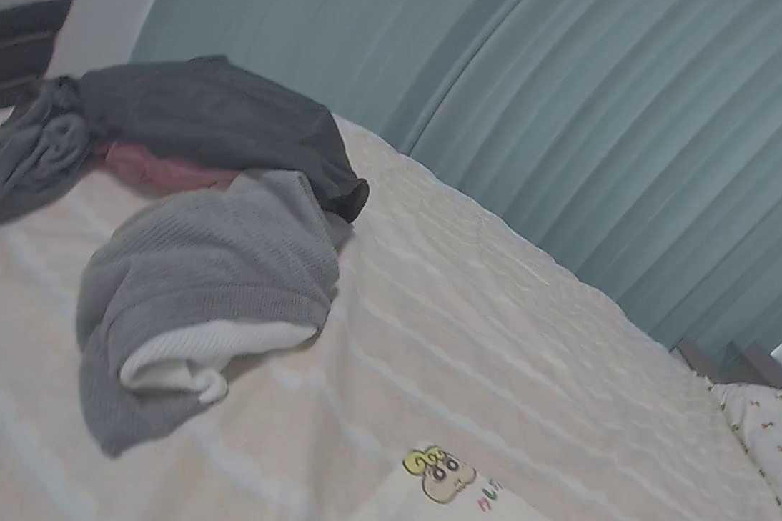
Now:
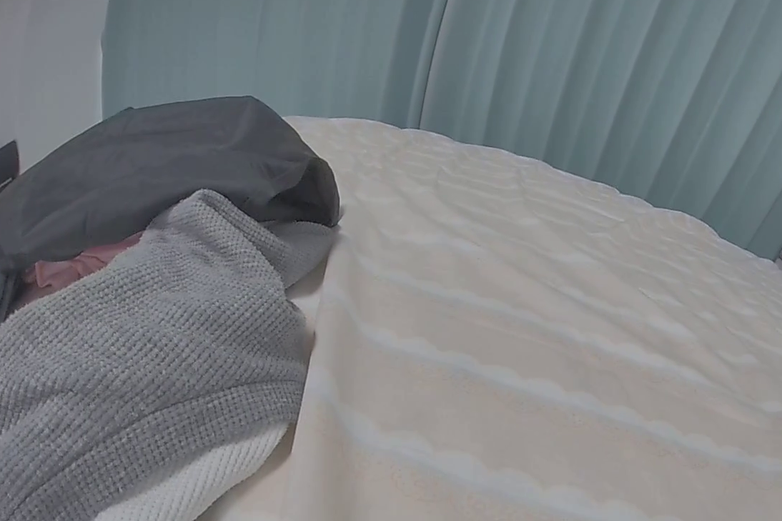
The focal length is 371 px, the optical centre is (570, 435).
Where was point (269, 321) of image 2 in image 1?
[327, 270]
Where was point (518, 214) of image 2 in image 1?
[471, 257]
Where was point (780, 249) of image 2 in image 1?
[679, 340]
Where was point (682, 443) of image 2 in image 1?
[540, 421]
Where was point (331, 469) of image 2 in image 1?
[339, 359]
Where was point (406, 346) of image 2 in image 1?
[384, 317]
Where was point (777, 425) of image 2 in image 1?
[612, 437]
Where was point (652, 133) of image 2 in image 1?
[597, 219]
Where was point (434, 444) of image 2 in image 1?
[394, 371]
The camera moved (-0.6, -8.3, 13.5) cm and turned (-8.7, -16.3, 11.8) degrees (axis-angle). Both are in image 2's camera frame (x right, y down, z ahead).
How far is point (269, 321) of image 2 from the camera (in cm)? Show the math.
Same point in image 1: (327, 270)
Lens distortion: too large to triangulate
Estimated depth ≈ 13.6 cm
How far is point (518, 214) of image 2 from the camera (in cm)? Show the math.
Same point in image 1: (471, 257)
Lens distortion: too large to triangulate
Estimated depth ≈ 44.7 cm
